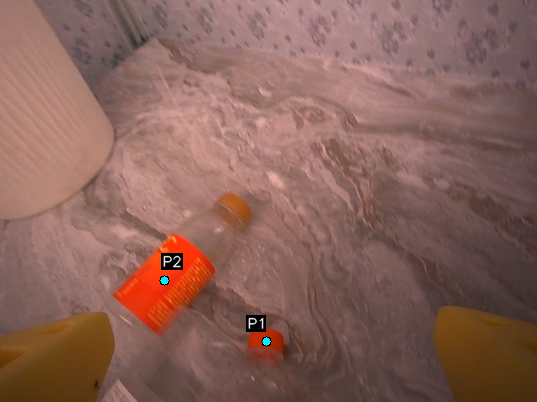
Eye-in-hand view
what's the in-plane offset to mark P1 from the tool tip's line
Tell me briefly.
0.3 centimetres left and 14.3 centimetres down.

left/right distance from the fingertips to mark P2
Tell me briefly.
Roughly 9.2 centimetres left for mark P2.

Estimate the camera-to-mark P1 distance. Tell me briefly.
26.2 centimetres, roughly.

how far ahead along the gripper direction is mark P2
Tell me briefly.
That'd be 15.7 centimetres.

